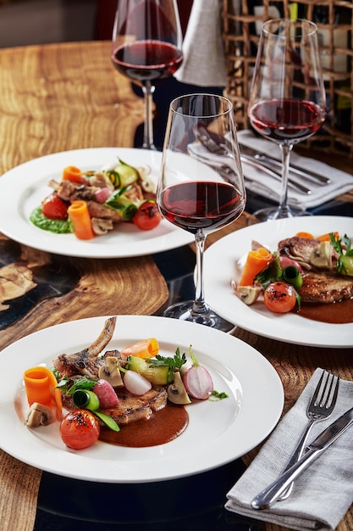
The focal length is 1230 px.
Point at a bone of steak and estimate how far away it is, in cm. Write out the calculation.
Location: (86, 355)
Edge pixels: (63, 375), (116, 320)
Size in pixels = √((116 - 63)² + (375 - 320)²) = 76 px
Real size ≈ 7.4 cm
Distance = focal length · real size / size in pixels = 1230 · 7.4 / 76 = 119.8 cm
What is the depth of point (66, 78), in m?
2.00
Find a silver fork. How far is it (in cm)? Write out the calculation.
Location: (316, 415)
Edge pixels: (278, 500), (333, 374)
Size in pixels = √((333 - 278)² + (500 - 374)²) = 137 px
Real size ≈ 13.1 cm
Distance = focal length · real size / size in pixels = 1230 · 13.1 / 137 = 117.6 cm
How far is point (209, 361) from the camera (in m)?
1.24
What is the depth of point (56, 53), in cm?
209.6
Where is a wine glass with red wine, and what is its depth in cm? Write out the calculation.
Location: (201, 184)
Edge pixels: (199, 321), (201, 94)
Size in pixels = √((201 - 199)² + (321 - 94)²) = 227 px
Real size ≈ 23.1 cm
Distance = focal length · real size / size in pixels = 1230 · 23.1 / 227 = 125.2 cm
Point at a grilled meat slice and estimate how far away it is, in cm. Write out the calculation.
Location: (129, 405)
Edge pixels: (65, 408), (166, 403)
Size in pixels = √((166 - 65)² + (408 - 403)²) = 101 px
Real size ≈ 9.5 cm
Distance = focal length · real size / size in pixels = 1230 · 9.5 / 101 = 115.7 cm
